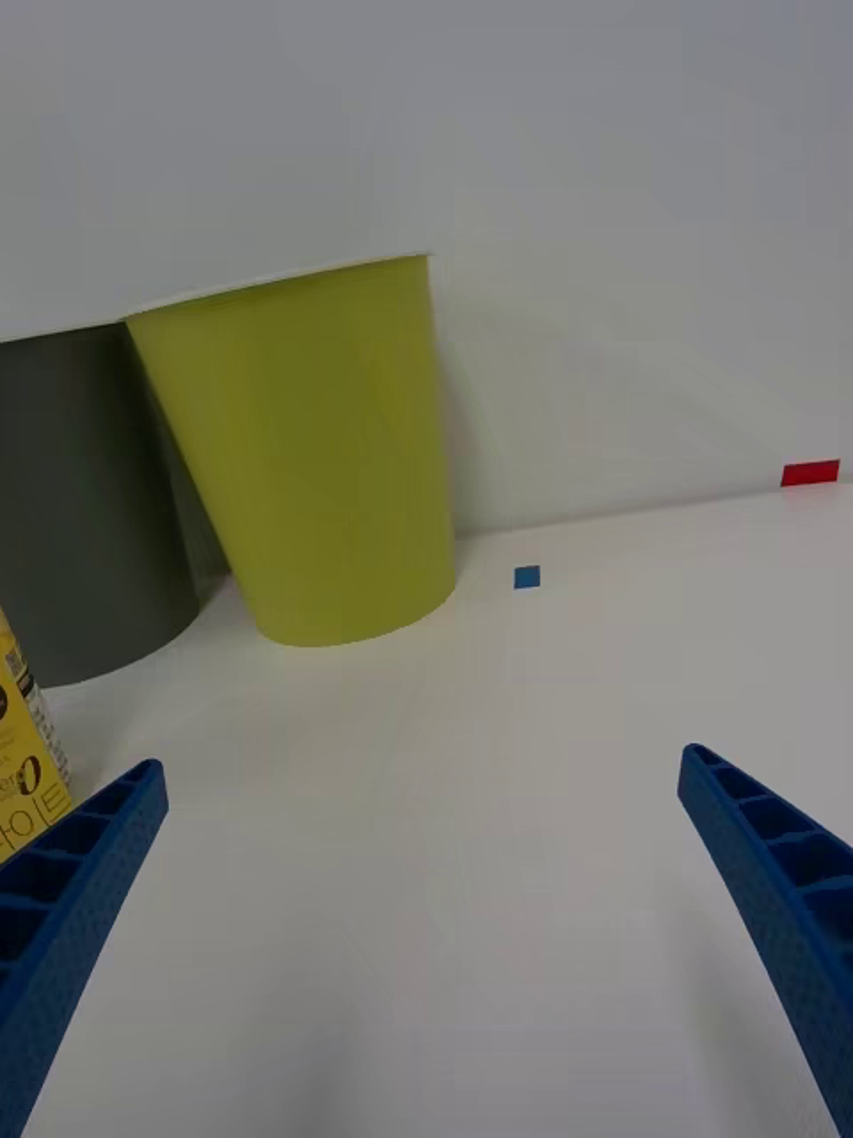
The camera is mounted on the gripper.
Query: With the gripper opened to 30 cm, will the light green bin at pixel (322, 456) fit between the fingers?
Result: yes
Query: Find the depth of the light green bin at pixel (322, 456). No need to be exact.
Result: about 41 cm
